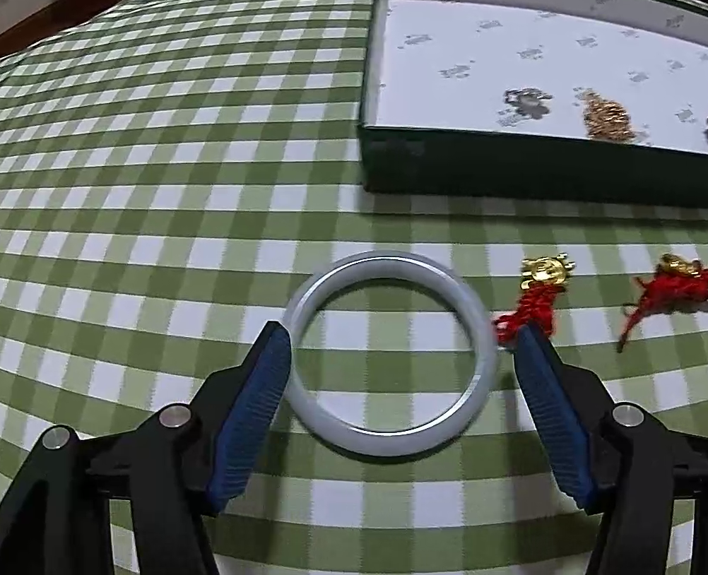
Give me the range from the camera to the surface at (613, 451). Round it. It's 7 centimetres away.
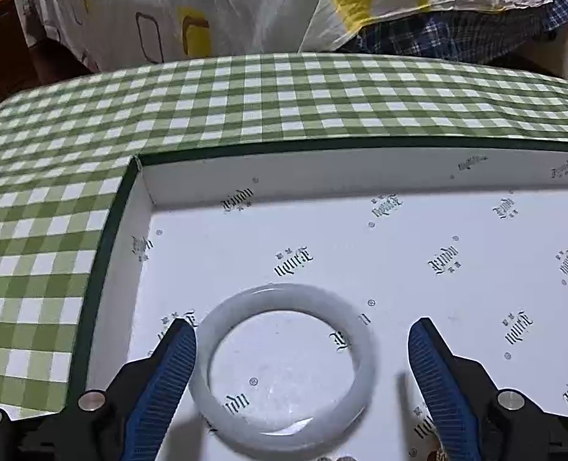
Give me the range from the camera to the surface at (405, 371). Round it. It's 14 centimetres away.
